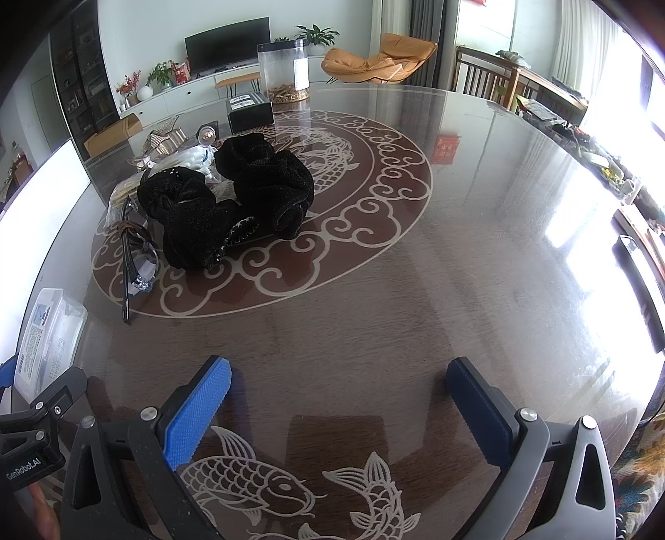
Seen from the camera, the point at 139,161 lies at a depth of 18.5 cm.
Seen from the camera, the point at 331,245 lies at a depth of 15.3 cm.
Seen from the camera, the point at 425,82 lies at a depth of 176.4 cm.
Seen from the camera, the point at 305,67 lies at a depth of 30.5 cm.
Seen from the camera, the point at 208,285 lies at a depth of 13.7 cm.
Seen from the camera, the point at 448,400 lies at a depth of 10.1 cm.
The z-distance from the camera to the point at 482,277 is 14.0 cm.
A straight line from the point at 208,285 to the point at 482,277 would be 16.5 cm long.
